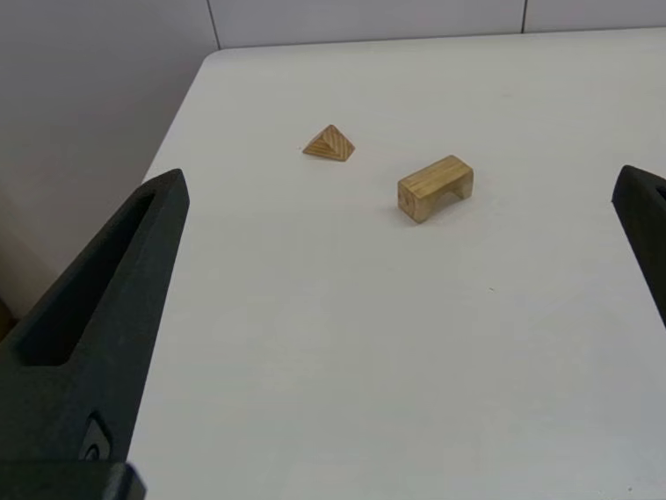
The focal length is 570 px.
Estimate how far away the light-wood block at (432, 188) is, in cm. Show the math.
Actual span ≈ 6.9 cm
Endpoints: (399, 207), (471, 168)
Span in pixels = √((471 − 399)² + (207 − 168)²) = 82 px
Distance from the camera = focal length × actual span ÷ span in pixels = 570 × 6.9 ÷ 82 = 48.0 cm
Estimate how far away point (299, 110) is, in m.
0.619
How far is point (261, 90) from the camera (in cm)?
65.6
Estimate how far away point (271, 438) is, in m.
0.346
